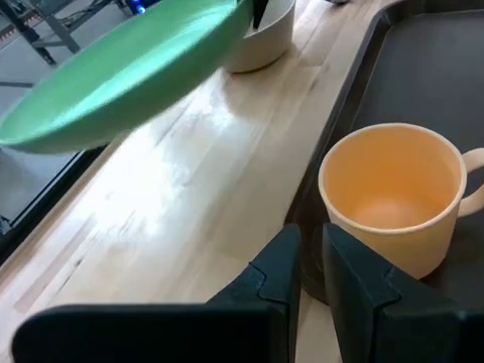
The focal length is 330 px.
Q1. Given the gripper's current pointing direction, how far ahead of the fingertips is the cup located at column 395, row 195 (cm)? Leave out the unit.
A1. 14.3

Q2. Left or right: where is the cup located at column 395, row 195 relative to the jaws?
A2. right

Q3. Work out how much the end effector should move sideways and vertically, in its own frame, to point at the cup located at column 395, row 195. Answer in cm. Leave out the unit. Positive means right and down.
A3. [7.7, 4.1]

